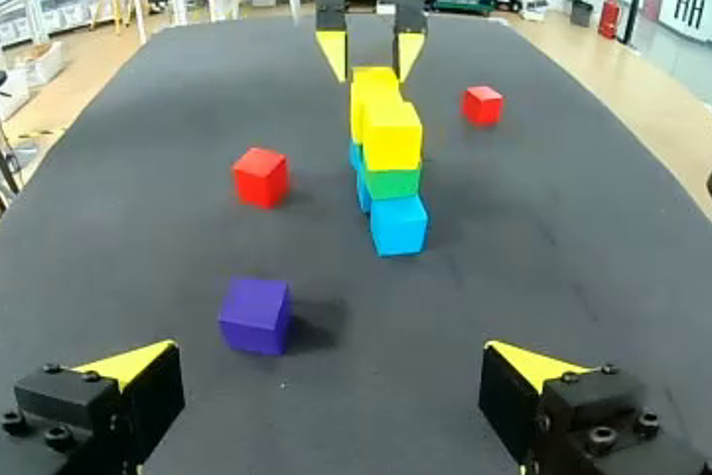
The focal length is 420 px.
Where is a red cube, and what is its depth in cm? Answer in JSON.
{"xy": [259, 176], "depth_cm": 28.8}
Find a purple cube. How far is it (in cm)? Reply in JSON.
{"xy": [257, 312], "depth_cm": 20.0}
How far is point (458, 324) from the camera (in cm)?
23.0
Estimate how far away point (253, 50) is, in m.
0.576
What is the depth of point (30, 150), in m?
1.769
